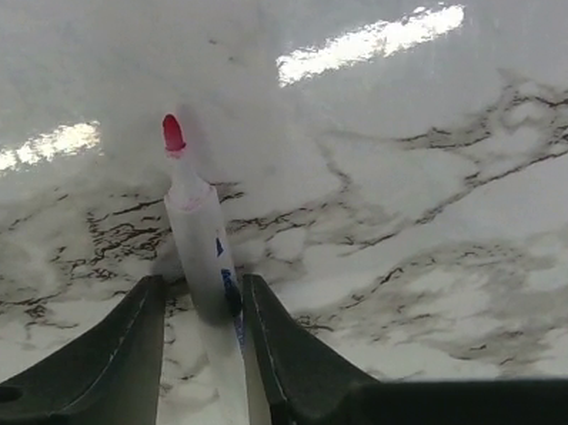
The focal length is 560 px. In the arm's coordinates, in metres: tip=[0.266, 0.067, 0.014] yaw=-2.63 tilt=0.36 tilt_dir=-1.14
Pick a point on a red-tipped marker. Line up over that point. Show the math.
Red-tipped marker: at (174, 144)
Where the gripper would land: (202, 289)
Gap right in the picture ≈ -0.005 m
Gap up in the picture ≈ 0.041 m
Picture right, in the arm's axes = (cos(yaw), sin(yaw)) = (cos(-2.63), sin(-2.63)) = (-0.872, -0.490)
Picture up, in the arm's axes = (-sin(yaw), cos(yaw)) = (0.490, -0.872)
Move = gap right × picture right + gap up × picture up = -0.005 × (-0.872, -0.490) + 0.041 × (0.490, -0.872) = (0.024, -0.033) m
New position = tip + move = (0.266, 0.067) + (0.024, -0.033) = (0.290, 0.034) m
Length of the move = √(0.024² + (-0.033)²) = 0.041 m
Lined up already (within 0.02 m)? 0.041 ≥ 0.02, so no
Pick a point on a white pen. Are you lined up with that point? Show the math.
White pen: at (194, 208)
Where the gripper would land: (202, 289)
Gap right in the picture ≈ -0.001 m
Gap up in the picture ≈ 0.025 m
Picture right, in the arm's axes = (cos(yaw), sin(yaw)) = (cos(-2.63), sin(-2.63)) = (-0.872, -0.490)
Picture up, in the arm's axes = (-sin(yaw), cos(yaw)) = (0.490, -0.872)
Move = gap right × picture right + gap up × picture up = -0.001 × (-0.872, -0.490) + 0.025 × (0.490, -0.872) = (0.013, -0.021) m
New position = tip + move = (0.266, 0.067) + (0.013, -0.021) = (0.279, 0.046) m
Length of the move = √(0.013² + (-0.021)²) = 0.025 m
Lined up (within 0.02 m)? 0.025 ≥ 0.02, so no
